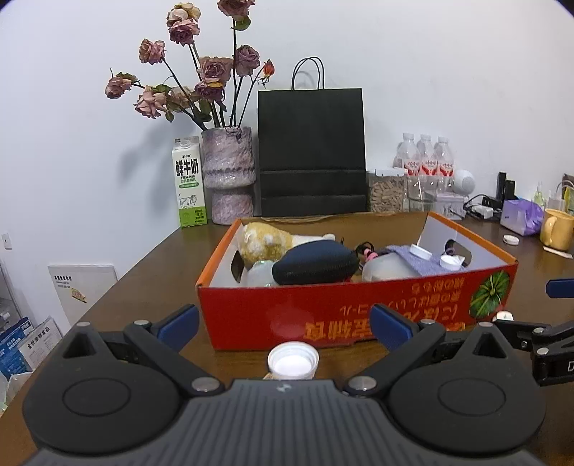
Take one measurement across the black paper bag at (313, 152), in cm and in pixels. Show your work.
Real span: about 26.1 cm
Opposite edges: (256, 153), (365, 152)
Span in pixels = sqrt((365 - 256)^2 + (153 - 152)^2) = 109 px
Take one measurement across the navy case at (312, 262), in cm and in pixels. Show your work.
Real span: about 6.9 cm
Opposite edges: (273, 265), (358, 259)
Span in pixels = sqrt((358 - 273)^2 + (265 - 259)^2) = 85 px
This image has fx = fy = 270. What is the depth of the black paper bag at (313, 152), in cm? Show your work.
Depth = focal length * real span / span in pixels = 270 * 26.1 / 109 = 64.7 cm
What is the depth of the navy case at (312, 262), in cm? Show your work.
Depth = focal length * real span / span in pixels = 270 * 6.9 / 85 = 21.9 cm
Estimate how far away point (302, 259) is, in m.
0.22
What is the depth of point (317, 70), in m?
0.64
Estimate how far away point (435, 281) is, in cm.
20.7
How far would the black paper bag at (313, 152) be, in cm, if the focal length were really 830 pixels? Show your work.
Depth = focal length * real span / span in pixels = 830 * 26.1 / 109 = 198.7 cm
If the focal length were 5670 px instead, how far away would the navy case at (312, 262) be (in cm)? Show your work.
Depth = focal length * real span / span in pixels = 5670 * 6.9 / 85 = 460.3 cm
